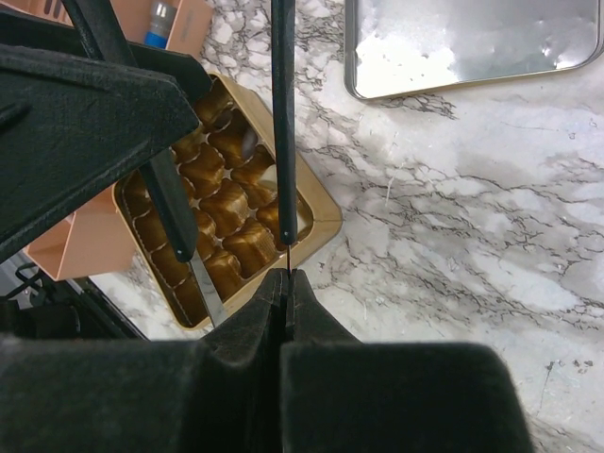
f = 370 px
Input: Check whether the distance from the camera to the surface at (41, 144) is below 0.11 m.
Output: Yes.
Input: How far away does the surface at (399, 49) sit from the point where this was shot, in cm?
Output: 30.9
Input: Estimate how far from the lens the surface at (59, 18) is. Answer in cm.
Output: 42.6
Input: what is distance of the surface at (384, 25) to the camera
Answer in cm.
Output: 31.4
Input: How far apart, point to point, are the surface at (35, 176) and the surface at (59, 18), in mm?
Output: 466
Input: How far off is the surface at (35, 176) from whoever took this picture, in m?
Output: 0.088
